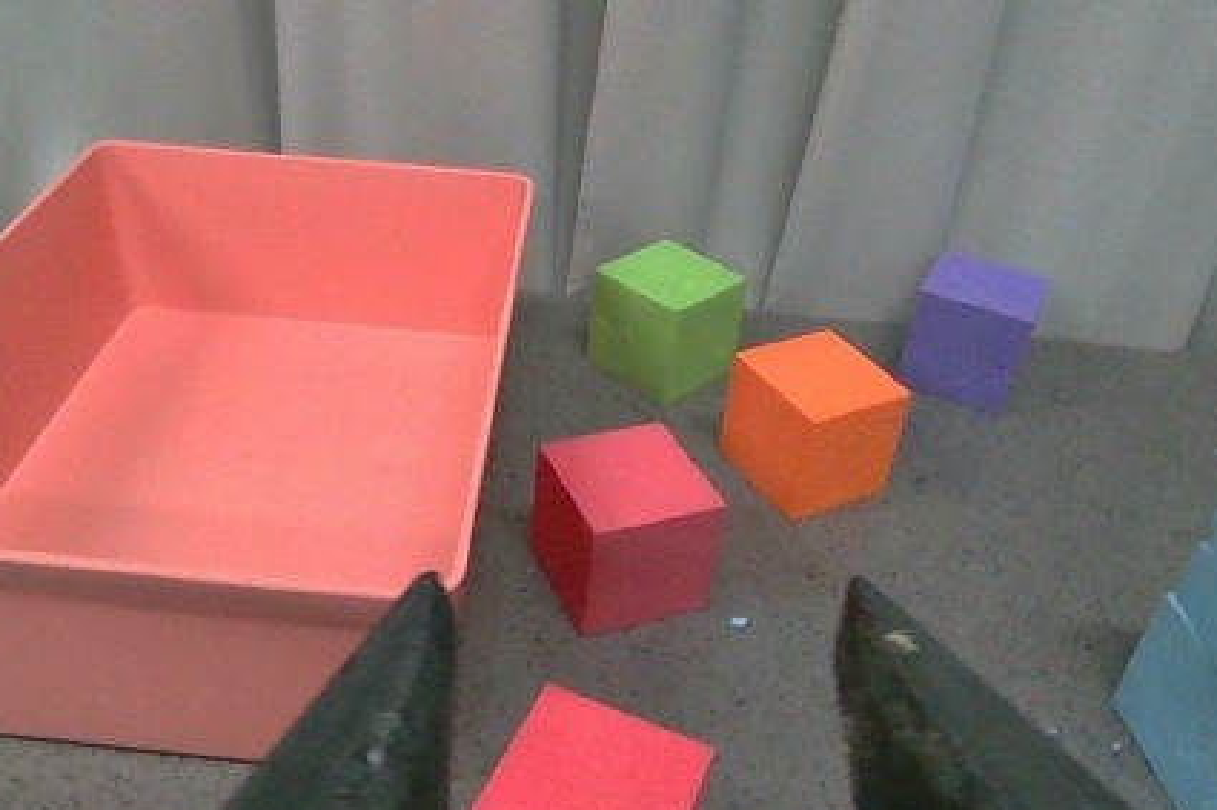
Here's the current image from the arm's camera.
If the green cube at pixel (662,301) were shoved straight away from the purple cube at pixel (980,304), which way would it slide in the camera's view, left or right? left
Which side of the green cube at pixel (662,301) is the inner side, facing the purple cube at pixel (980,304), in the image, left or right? right
